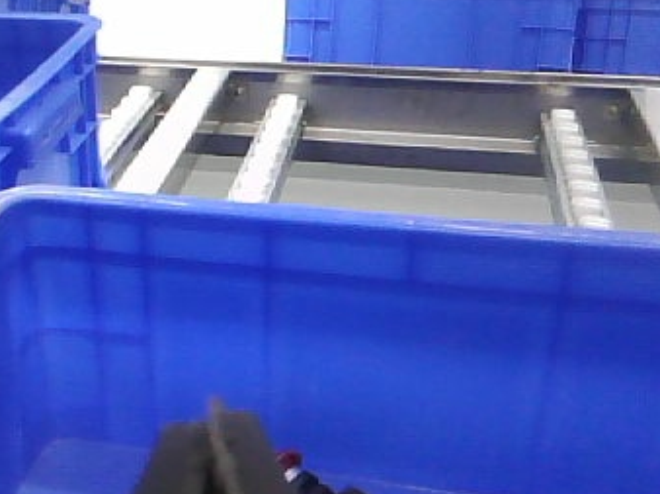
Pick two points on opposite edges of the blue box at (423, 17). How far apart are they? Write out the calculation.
Physical size ≈ 41.2 cm
Edge pixels: (288, 15), (575, 21)
Size in pixels = √((575 - 288)² + (21 - 15)²) = 287 px
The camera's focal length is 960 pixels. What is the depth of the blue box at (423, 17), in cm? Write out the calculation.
Distance = focal length × physical size / size in pixels = 960 × 41.2 / 287 = 137.8 cm
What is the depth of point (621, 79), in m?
1.079
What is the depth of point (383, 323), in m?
0.479
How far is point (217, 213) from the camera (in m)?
0.473
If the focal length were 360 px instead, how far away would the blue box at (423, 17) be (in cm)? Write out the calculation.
Distance = focal length × physical size / size in pixels = 360 × 41.2 / 287 = 51.7 cm
